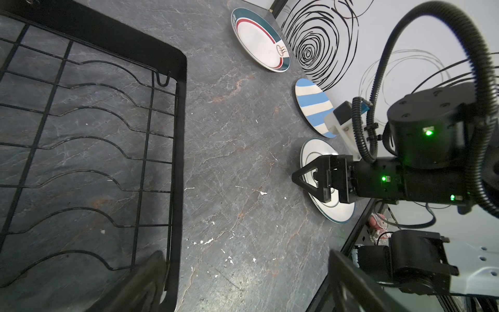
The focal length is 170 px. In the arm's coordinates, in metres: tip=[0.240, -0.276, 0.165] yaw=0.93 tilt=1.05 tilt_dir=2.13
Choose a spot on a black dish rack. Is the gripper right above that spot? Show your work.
Black dish rack: pixel (92, 126)
Going straight down, the gripper lands at: (175, 257)
Error right in the image ≈ -0.121 m
Error up in the image ≈ 0.132 m
Image right, in the arm's axes = (cos(yaw), sin(yaw)) = (cos(0.93), sin(0.93)) = (0.598, 0.802)
Image up, in the arm's axes = (-sin(yaw), cos(yaw)) = (-0.802, 0.598)
Move = error right × image right + error up × image up = -0.121 × (0.598, 0.802) + 0.132 × (-0.802, 0.598) = (-0.178, -0.018) m
Goal = tip + move = (0.240, -0.276) + (-0.178, -0.018) = (0.062, -0.294) m
Distance to move = √((-0.178)² + (-0.018)²) = 0.179 m
Lined up (within 0.02 m)? 0.179 ≥ 0.02, so no
